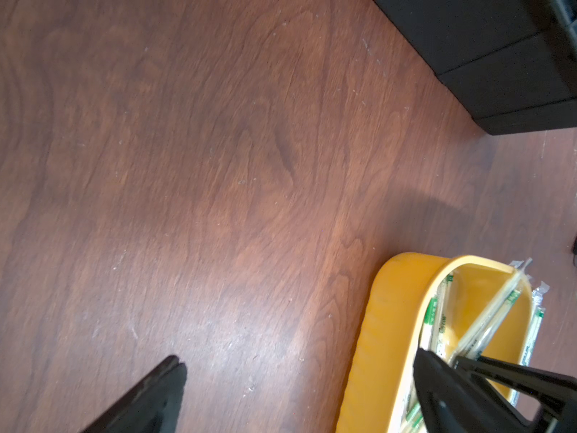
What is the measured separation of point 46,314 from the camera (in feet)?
0.470

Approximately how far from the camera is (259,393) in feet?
0.646

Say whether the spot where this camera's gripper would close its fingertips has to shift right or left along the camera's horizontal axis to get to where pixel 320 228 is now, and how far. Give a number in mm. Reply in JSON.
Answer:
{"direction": "right", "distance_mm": 21}

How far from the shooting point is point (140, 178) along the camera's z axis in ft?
0.498

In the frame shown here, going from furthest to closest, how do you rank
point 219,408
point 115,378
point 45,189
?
point 219,408 > point 115,378 > point 45,189

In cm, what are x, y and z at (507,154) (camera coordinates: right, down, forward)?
(27.1, -7.1, 28.3)

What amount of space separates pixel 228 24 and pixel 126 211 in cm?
12.6

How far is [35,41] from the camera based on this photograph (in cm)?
13.0

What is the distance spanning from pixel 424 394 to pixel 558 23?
21.0 centimetres

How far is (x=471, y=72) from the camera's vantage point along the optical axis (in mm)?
200

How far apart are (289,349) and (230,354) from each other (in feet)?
0.158

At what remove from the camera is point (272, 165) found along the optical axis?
180mm

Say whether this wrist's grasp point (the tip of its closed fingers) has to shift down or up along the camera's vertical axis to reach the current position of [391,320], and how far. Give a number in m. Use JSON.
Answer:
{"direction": "down", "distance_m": 0.030}

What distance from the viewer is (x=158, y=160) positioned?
0.506ft

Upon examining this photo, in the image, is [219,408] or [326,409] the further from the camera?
[326,409]

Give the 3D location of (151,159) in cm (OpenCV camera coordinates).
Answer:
(-8.2, -3.2, 15.3)

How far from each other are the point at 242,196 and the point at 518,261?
0.386 meters

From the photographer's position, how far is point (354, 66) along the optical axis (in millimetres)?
195

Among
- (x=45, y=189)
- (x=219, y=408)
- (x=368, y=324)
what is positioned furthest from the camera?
(x=368, y=324)

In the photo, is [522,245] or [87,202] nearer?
[87,202]

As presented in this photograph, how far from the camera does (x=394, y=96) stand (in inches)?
8.36

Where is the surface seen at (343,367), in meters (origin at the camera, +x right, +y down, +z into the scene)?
(0.053, 0.134, 0.225)

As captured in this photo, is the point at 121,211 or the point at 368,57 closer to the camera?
the point at 121,211

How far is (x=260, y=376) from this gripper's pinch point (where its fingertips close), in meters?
0.126

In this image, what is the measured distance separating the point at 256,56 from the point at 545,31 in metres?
0.186

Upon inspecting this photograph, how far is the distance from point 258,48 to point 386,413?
0.268m

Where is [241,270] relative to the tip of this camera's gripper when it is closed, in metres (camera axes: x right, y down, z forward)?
(-0.040, -0.015, 0.086)
